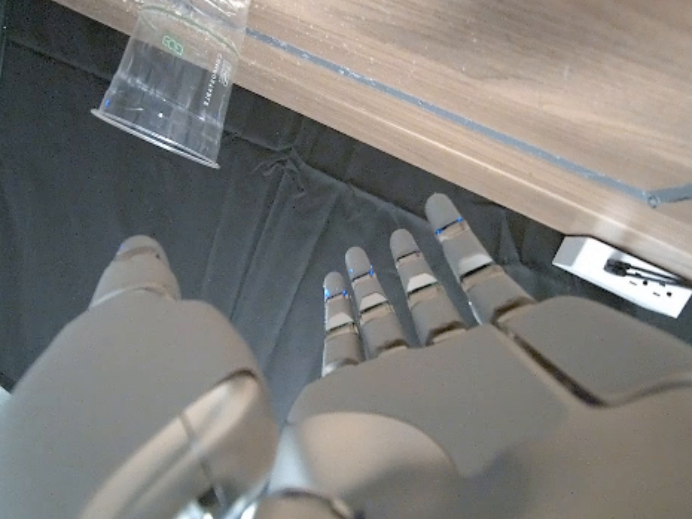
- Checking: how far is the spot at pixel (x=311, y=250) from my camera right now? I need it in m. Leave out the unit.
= 0.606
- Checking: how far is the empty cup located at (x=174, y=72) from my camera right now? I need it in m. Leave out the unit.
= 0.234
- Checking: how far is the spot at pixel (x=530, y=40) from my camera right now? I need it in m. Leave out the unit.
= 0.167
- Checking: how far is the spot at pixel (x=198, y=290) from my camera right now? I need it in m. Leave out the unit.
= 0.671
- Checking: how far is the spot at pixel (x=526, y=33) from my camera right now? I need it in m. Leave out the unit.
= 0.163
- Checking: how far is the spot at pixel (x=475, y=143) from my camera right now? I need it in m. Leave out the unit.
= 0.334
